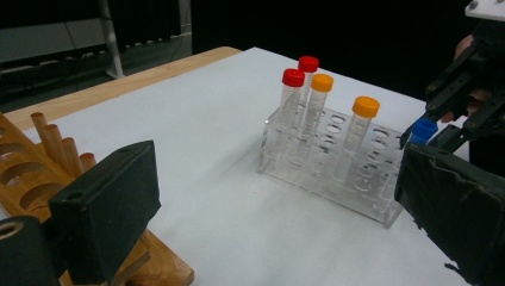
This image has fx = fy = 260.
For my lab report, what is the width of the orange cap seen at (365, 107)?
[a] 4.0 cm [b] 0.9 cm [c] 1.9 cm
c

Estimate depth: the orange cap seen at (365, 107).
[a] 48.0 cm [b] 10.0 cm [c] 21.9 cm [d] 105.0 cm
c

